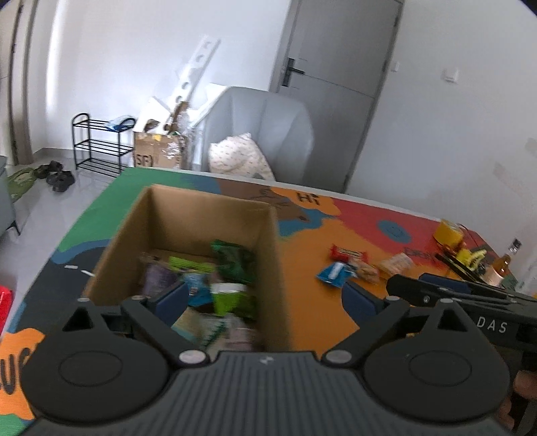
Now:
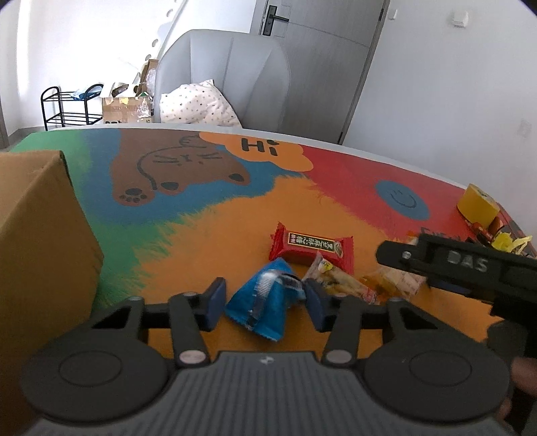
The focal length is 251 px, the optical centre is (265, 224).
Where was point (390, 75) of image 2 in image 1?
[391, 124]
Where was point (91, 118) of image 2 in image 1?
[122, 149]
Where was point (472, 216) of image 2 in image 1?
[443, 240]
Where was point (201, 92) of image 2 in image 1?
[243, 144]
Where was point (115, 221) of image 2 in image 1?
hidden
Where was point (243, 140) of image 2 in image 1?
[297, 193]
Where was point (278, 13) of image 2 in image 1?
[295, 66]
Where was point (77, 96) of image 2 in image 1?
[111, 127]
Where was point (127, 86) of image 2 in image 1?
[157, 123]
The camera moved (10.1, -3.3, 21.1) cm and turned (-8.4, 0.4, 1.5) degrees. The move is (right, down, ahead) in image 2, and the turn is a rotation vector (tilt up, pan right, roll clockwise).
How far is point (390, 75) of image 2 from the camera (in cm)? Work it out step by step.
Same point in image 1: (391, 124)
Lens distortion: too large to triangulate
Depth ≈ 122.9 cm
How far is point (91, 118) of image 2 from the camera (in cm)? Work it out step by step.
Same point in image 1: (122, 149)
Lens distortion: too large to triangulate
Depth ≈ 140.4 cm
